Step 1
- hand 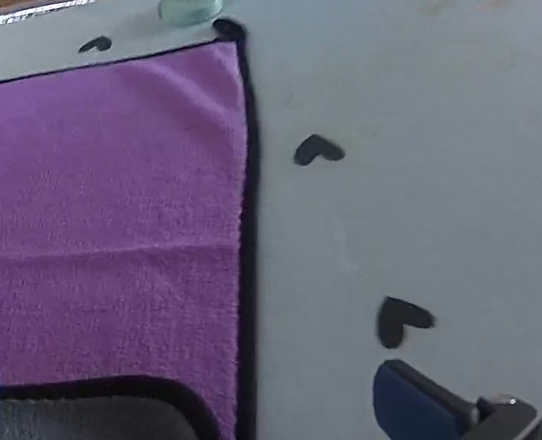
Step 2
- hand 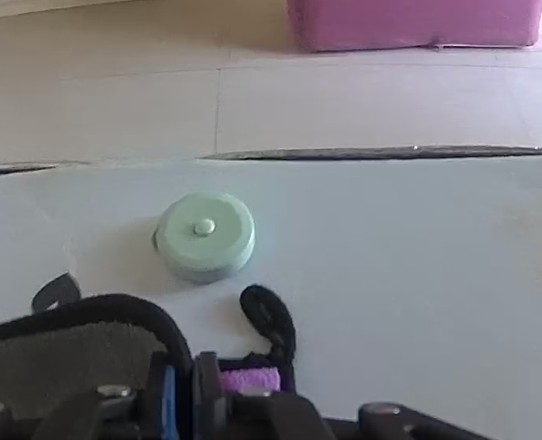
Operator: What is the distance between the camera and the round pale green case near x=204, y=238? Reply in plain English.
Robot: The camera is separated from the round pale green case near x=204, y=238 by 29.3 cm.
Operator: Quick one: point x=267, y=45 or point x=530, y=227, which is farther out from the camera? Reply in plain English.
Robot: Comparing point x=530, y=227 with point x=267, y=45, the object at greater depth is point x=267, y=45.
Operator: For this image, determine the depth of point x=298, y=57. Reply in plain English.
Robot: The range from the camera to point x=298, y=57 is 158.3 cm.
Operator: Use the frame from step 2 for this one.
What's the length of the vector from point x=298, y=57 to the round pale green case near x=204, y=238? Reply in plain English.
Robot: The actual distance between point x=298, y=57 and the round pale green case near x=204, y=238 is close to 137.3 cm.
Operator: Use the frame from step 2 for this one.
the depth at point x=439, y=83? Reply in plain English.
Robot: Judging by eye, point x=439, y=83 is 151.2 cm from the camera.
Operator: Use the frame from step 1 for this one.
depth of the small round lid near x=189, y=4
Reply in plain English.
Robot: From the lens, the small round lid near x=189, y=4 is about 43.7 cm away.
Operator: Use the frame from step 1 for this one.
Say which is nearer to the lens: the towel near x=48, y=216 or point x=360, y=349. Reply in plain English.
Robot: For the towel near x=48, y=216 versus point x=360, y=349, closer to the camera is point x=360, y=349.
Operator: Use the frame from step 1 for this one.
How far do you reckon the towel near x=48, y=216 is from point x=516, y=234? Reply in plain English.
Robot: Measured in 3D, the distance from the towel near x=48, y=216 to point x=516, y=234 is 23.5 cm.
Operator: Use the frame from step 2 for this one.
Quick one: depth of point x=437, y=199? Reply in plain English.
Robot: The camera sees point x=437, y=199 at a depth of 31.9 cm.
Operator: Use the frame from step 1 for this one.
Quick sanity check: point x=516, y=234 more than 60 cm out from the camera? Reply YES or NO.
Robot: NO.
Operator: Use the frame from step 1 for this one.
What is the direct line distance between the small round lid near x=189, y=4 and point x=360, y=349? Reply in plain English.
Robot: The Euclidean distance from the small round lid near x=189, y=4 to point x=360, y=349 measures 31.8 cm.
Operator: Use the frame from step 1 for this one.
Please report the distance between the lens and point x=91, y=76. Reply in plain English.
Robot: Point x=91, y=76 appears at a camera distance of 39.0 cm.
